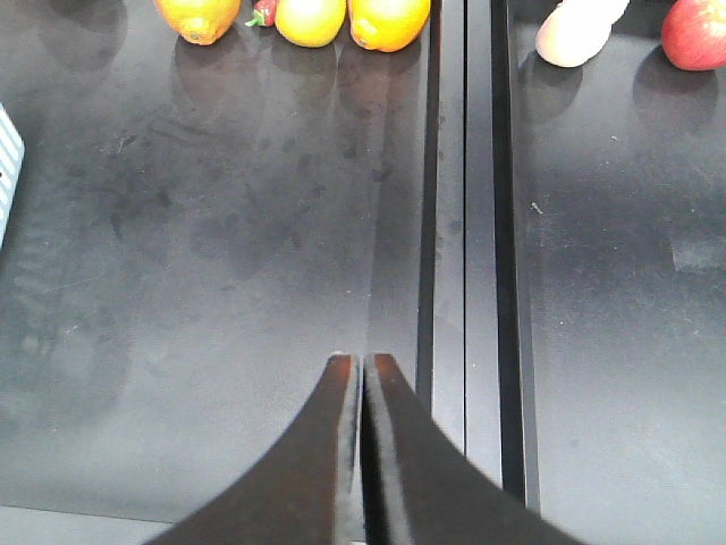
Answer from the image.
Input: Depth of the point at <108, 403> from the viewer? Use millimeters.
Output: It's roughly 448 millimeters from the lens.
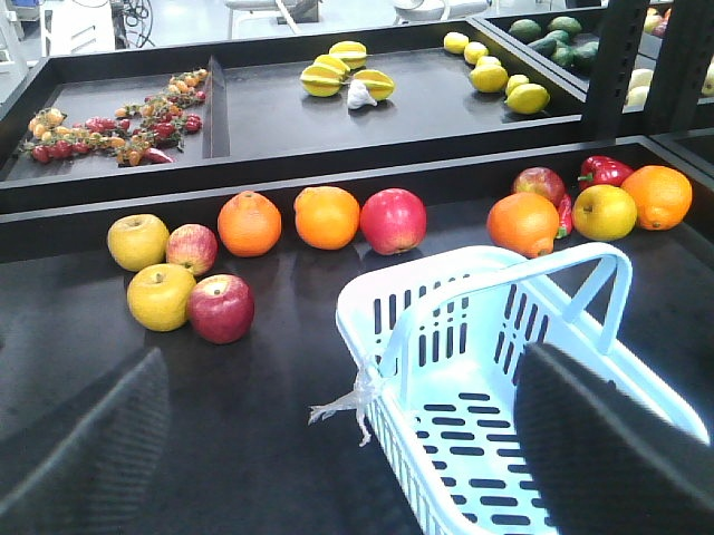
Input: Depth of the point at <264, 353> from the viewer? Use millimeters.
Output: It's roughly 648 millimeters from the lens.
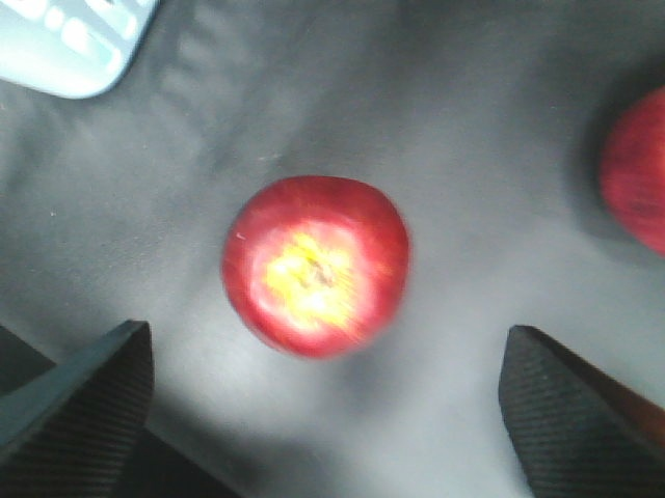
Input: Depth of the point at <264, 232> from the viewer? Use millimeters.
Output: It's roughly 198 millimeters from the lens.
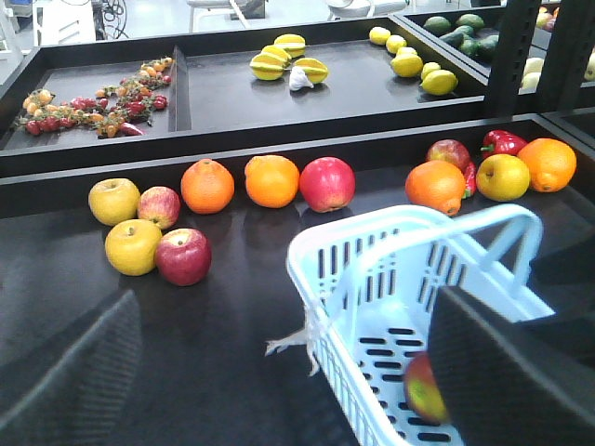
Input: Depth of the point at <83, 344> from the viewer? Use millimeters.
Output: It's roughly 89 millimeters from the lens.
